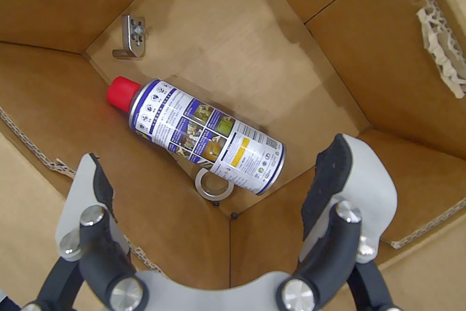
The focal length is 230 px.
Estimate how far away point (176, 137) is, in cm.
21.9
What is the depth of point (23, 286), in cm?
16.3
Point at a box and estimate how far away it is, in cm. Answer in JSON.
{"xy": [352, 41], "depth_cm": 18.7}
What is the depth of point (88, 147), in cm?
17.5
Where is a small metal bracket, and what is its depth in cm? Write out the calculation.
Location: (133, 37)
Edges: (128, 58), (131, 15)
Size in the image = √((131 − 128)² + (58 − 15)²) = 43 px
Physical size ≈ 4.4 cm
Distance = focal length × physical size ÷ size in the image = 230 × 4.4 ÷ 43 = 23.5 cm
